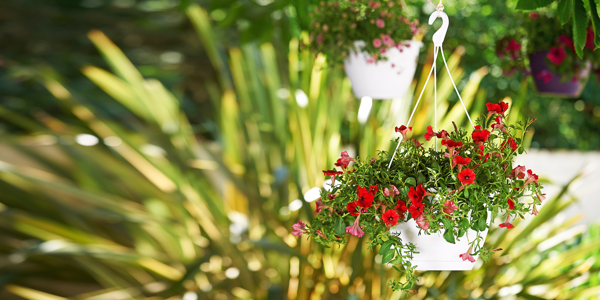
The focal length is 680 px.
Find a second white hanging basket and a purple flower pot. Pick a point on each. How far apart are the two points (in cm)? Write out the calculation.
Second white hanging basket: pixel (382, 70), depth ≈ 213.7 cm
Purple flower pot: pixel (554, 79), depth ≈ 250.4 cm
Gap in the image plane ≈ 67.8 cm
Depth gap = 250.4 − 213.7 = 36.7 cm
Distance = √(gap in the image plane² + depth gap²) = √(67.8² + 36.7²) = 77.1 cm
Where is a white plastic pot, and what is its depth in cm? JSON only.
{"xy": [437, 247], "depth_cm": 163.7}
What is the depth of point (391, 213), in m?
1.549
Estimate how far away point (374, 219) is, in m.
1.623
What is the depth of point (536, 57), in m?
2.502
